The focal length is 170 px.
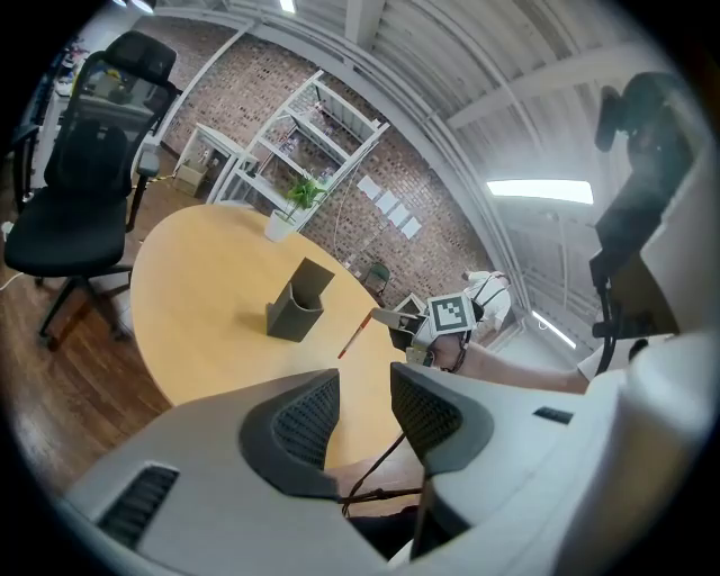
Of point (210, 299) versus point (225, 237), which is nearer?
point (210, 299)

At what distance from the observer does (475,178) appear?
1.738m

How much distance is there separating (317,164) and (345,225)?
91.8 cm

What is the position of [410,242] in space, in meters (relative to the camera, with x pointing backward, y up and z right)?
(-2.566, 0.714, 0.760)

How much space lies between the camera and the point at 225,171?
134.4cm

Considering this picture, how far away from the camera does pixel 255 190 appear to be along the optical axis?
75.60 inches

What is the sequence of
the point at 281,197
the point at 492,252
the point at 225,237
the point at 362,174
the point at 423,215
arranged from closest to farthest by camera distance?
the point at 225,237
the point at 281,197
the point at 362,174
the point at 423,215
the point at 492,252

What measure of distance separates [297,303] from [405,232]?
2.439 metres

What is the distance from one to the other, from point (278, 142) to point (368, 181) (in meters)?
1.226

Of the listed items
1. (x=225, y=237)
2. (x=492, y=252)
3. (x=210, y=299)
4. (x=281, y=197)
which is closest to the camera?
(x=210, y=299)

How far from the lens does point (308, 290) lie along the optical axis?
363 millimetres

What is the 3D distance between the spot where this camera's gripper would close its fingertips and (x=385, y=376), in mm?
458

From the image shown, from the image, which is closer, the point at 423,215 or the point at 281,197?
the point at 281,197

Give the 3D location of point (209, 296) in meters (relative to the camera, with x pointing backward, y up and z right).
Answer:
(-0.262, -0.017, -0.291)

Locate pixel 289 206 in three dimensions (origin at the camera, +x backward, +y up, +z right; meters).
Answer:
(-1.713, 0.912, -0.803)

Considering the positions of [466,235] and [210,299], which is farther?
[466,235]

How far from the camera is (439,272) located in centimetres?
287.5

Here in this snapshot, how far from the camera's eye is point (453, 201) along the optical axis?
2321 mm

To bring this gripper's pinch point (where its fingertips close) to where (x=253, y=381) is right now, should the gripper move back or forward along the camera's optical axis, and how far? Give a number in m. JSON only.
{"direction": "forward", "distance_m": 0.113}

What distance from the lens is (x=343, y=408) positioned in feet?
0.998

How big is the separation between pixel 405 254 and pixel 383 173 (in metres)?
1.258

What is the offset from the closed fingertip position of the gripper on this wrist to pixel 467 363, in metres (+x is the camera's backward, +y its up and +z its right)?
(-0.153, -0.084, 0.183)

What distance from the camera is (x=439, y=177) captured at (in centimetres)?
213.5

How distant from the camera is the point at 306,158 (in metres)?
1.856

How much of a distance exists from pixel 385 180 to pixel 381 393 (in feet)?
8.104

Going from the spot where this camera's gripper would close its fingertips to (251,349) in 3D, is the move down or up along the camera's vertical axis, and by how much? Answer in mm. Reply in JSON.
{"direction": "down", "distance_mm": 56}

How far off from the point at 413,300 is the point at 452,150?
89.82 inches
